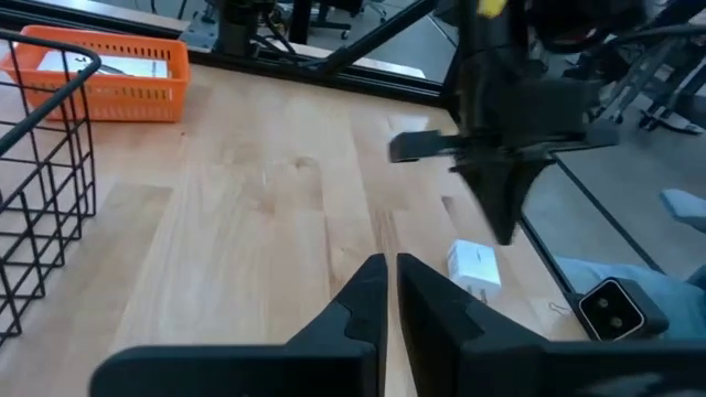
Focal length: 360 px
As far as I can tell, point column 558, row 242 is 71.6 inches from the camera.
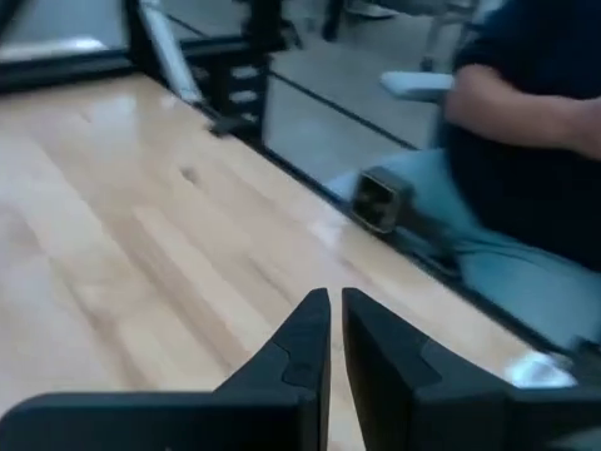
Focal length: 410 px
As far as I can tell, point column 302, row 55 is 128.1 inches from the camera.
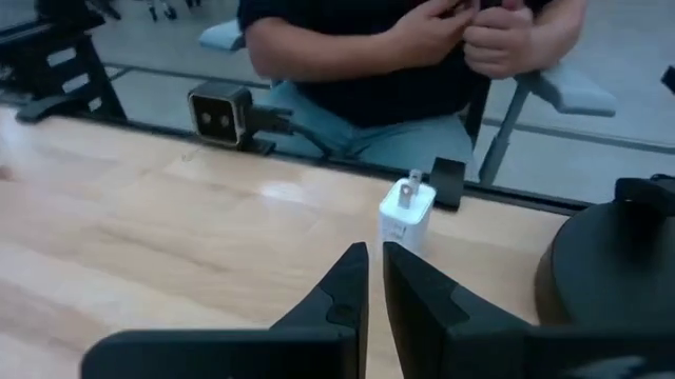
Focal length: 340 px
As far as I can tell, point column 605, row 41 is 79.3 inches from the camera.
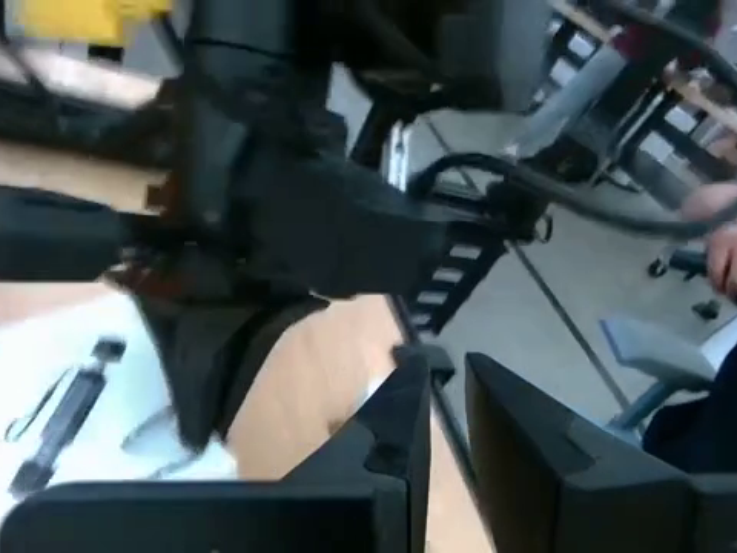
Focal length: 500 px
As far as I can tell, point column 485, row 249 is 25.1 inches from the camera.
